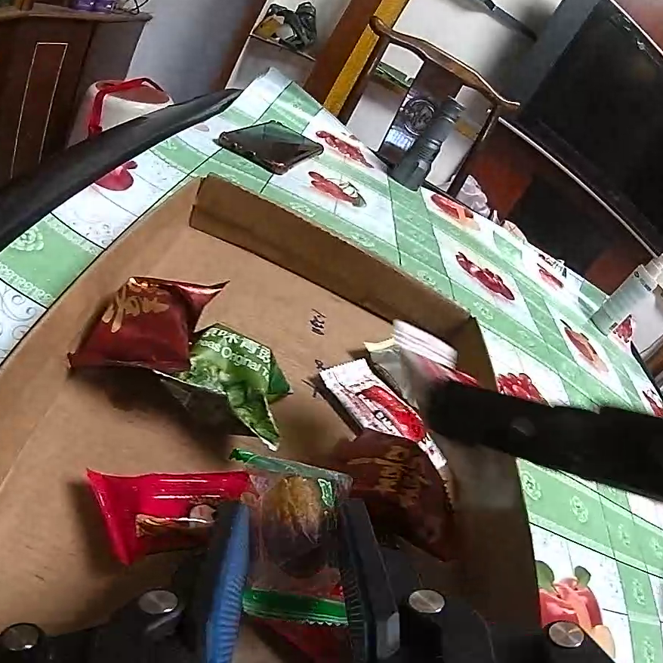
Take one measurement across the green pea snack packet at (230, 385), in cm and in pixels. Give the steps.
Real size ≈ 3.7 cm
Opposite edges: (211, 426), (252, 340)
Size in pixels = √((252 - 211)² + (426 - 340)²) = 95 px
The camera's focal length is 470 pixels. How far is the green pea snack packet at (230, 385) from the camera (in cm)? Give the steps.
Distance from the camera = focal length · real size / size in pixels = 470 · 3.7 / 95 = 18.3 cm
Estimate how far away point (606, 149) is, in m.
1.270
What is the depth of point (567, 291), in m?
0.683
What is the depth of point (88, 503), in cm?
14.5
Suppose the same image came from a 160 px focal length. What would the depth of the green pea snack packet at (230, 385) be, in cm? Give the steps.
Distance from the camera = focal length · real size / size in pixels = 160 · 3.7 / 95 = 6.2 cm
